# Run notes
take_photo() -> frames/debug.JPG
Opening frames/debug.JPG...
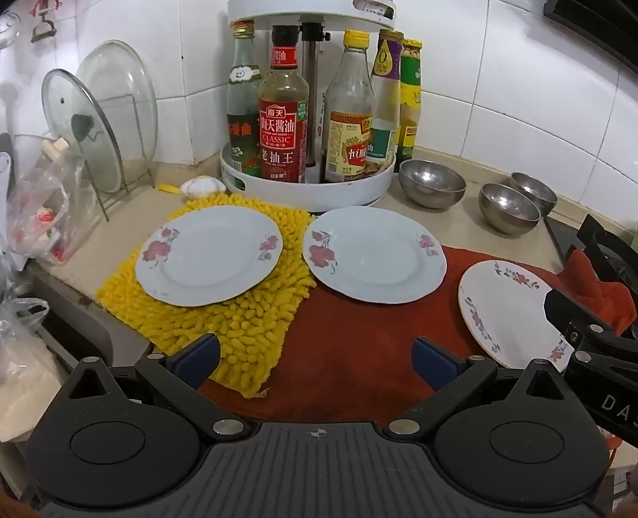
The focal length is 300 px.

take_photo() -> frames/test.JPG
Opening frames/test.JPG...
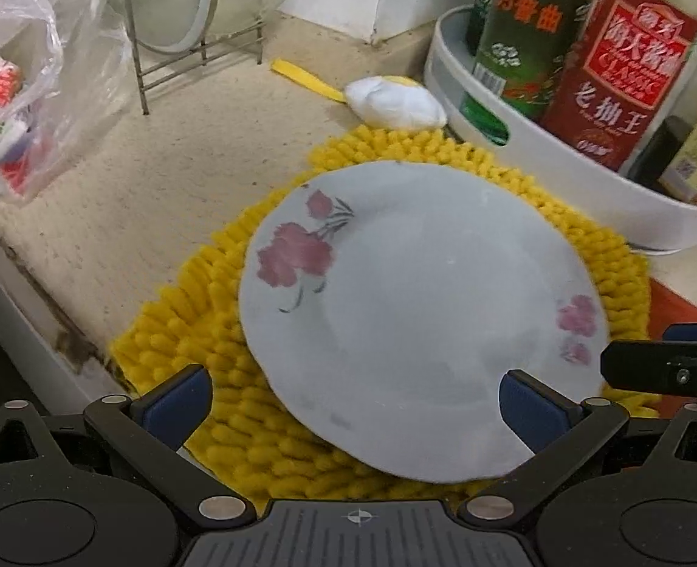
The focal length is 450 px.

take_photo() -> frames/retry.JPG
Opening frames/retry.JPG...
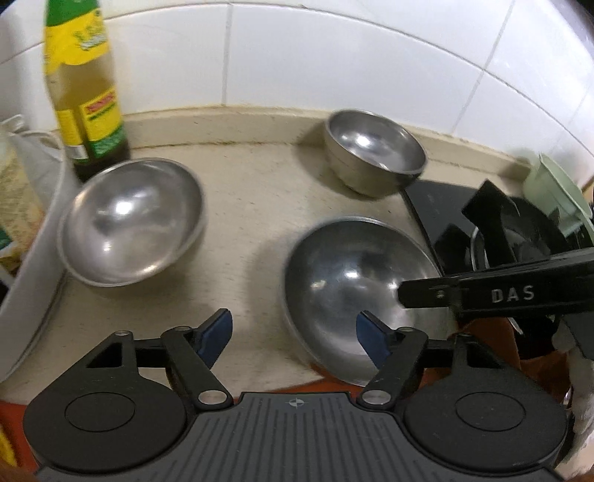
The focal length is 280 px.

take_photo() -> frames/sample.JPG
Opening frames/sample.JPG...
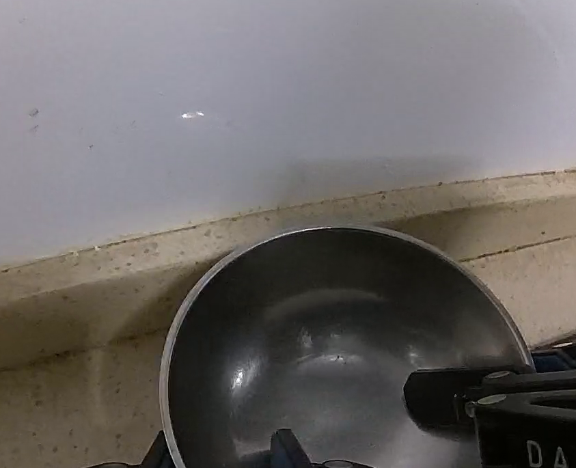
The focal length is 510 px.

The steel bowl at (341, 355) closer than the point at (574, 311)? Yes
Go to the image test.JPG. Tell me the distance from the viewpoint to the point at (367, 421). 16.5 centimetres
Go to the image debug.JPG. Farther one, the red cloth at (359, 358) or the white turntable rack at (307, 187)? The white turntable rack
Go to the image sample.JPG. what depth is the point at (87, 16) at 11.7 centimetres
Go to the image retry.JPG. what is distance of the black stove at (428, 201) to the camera 30.4 centimetres
